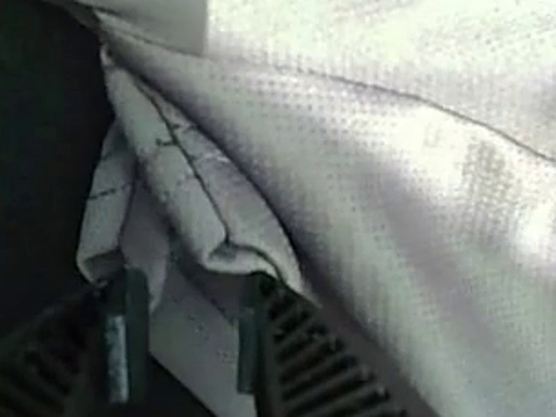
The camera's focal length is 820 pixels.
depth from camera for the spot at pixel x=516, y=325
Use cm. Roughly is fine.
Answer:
about 16 centimeters
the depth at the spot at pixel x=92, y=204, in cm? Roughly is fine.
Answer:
about 15 centimeters
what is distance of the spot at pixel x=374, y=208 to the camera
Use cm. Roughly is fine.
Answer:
about 14 centimeters
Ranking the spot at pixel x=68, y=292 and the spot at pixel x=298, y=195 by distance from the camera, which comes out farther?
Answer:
the spot at pixel x=68, y=292
